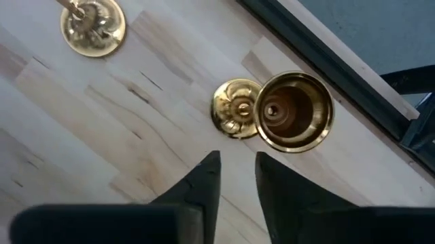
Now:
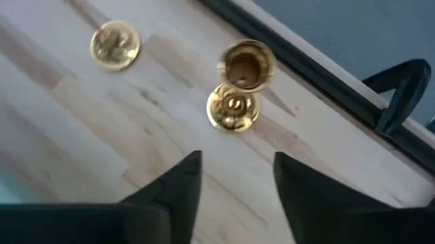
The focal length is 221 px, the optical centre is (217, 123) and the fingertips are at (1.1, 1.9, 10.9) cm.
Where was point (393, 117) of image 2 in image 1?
[422, 131]
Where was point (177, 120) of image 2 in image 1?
[173, 122]
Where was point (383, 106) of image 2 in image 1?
[408, 114]
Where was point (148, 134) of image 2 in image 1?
[139, 138]
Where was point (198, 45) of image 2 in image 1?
[200, 30]
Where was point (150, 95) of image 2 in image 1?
[140, 90]
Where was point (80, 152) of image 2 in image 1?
[58, 157]
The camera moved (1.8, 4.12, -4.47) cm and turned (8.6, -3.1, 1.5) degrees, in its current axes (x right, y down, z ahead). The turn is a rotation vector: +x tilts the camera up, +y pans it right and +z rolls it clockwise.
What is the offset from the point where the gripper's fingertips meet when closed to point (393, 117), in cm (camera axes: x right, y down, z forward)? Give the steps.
Match in image 1: (422, 131)
Lens distortion: small
Without the rotation = (422, 131) rotated by (-8.6, 3.1, -1.5) degrees = (450, 160)
Shift in x = 450 - 393 = 57 px
Pixels from centre = 450 - 217 = 233 px
Depth = (focal length × move right - pixels from centre × move ahead) / shift = (221 × 1.8 - 233 × (-4.47)) / 57 = (397.8 - (-1041.51)) / 57 = 1439.31 / 57 = 25.3 cm
Right of the camera ≈ 20.4 cm
Down from the camera ≈ -0.7 cm
From the fingertips = (right, down, depth) - fingertips = (20.4, -0.7, 25.3) - (1.1, 1.9, 10.9) = (19.3, -2.6, 14.4) cm
Between the fingers? no
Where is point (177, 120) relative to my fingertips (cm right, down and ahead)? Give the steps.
Match in image 1: (173, 122)
Lens distortion: small
Without the rotation = (173, 122) rotated by (-8.6, 3.1, -1.5) degrees = (185, 156)
Shift in y = 156 - 120 = 36 px
Pixels from centre = 156 - 123 = 33 px
Depth = (focal length × move down - pixels from centre × move ahead) / shift = (221 × 4.12 - 33 × (-4.47)) / 36 = (910.52 - (-147.51)) / 36 = 1058.03 / 36 = 29.4 cm
Right of the camera = (x - centre x) × depth / focal length = (177 - 217) × 29.4 / 221 = -5.3 cm
Down from the camera = (y - centre y) × depth / focal length = (120 - 123) × 29.4 / 221 = -0.4 cm
From the fingertips = (right, down, depth) - fingertips = (-5.3, -0.4, 29.4) - (1.1, 1.9, 10.9) = (-6.4, -2.3, 18.5) cm
Between the fingers? no
